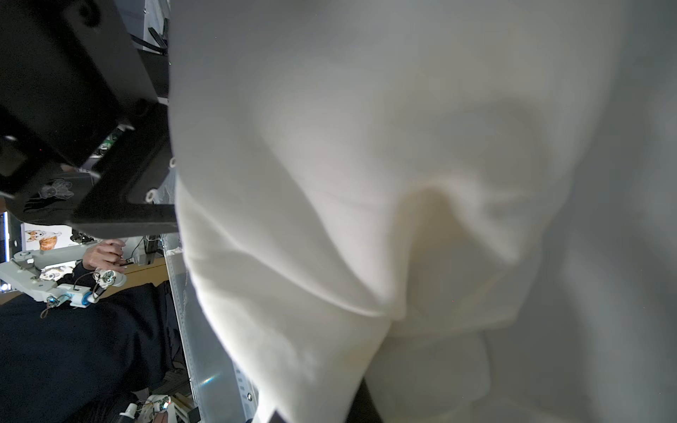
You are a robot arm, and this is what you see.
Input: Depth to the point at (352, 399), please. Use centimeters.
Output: about 6.0 cm
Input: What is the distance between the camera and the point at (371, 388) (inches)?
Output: about 3.2 in
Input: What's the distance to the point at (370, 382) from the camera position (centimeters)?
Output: about 8.2 cm
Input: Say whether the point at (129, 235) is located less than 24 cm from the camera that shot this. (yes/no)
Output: yes
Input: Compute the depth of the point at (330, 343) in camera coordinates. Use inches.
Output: about 2.9 in
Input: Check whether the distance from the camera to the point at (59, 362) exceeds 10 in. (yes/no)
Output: yes
